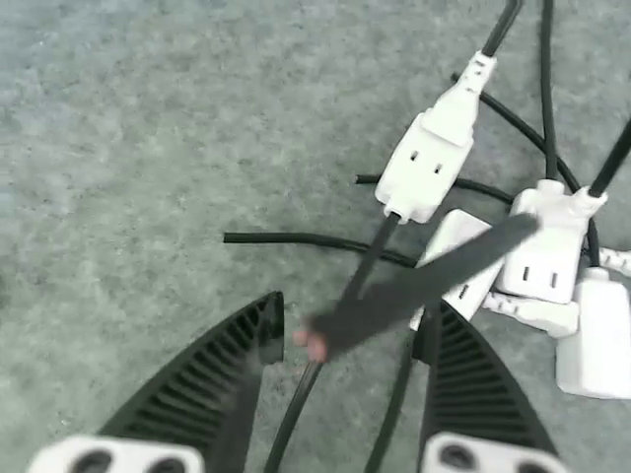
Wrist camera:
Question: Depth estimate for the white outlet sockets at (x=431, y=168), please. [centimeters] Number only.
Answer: 19.9

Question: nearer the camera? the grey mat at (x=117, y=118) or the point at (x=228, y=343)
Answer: point at (x=228, y=343)

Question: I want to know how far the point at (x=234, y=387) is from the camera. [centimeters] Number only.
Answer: 9.4

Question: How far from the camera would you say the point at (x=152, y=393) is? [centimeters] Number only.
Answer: 8.7

